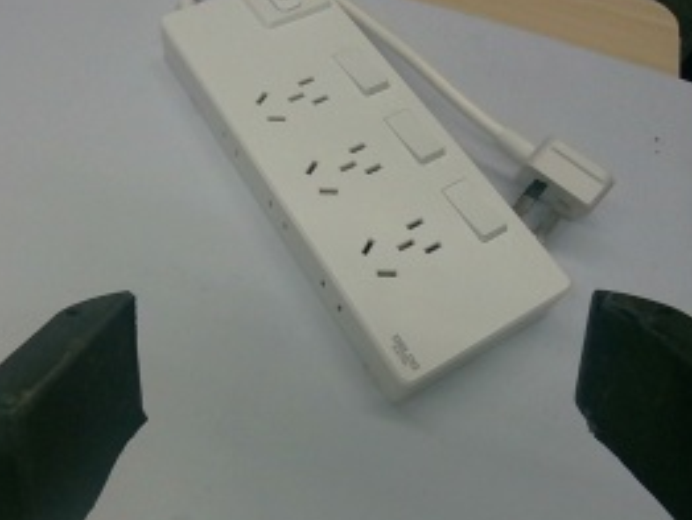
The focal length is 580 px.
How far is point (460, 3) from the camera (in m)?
0.37
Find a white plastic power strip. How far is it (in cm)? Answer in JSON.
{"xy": [431, 273], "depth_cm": 22.7}
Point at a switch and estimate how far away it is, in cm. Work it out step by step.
Location: (476, 204)
Opposite edges: (459, 181), (500, 233)
Span in pixels = sqrt((500 - 459)^2 + (233 - 181)^2) = 66 px
True span ≈ 2.9 cm
Depth = focal length * true span / span in pixels = 580 * 2.9 / 66 = 25.5 cm
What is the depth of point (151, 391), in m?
0.22
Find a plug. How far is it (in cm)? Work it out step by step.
Location: (561, 175)
Opposite edges: (526, 161), (596, 203)
Span in pixels = sqrt((596 - 526)^2 + (203 - 161)^2) = 82 px
True span ≈ 3.4 cm
Depth = focal length * true span / span in pixels = 580 * 3.4 / 82 = 24.0 cm
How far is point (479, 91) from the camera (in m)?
0.30
